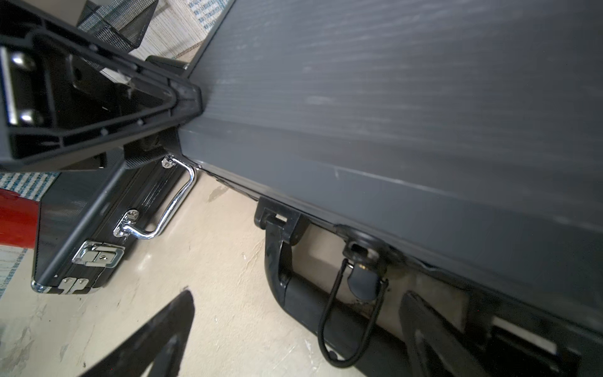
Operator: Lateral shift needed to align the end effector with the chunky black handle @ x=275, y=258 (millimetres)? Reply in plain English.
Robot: My estimate is 17 mm to the left.
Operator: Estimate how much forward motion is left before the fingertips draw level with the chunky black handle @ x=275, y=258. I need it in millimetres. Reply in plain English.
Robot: 49 mm.
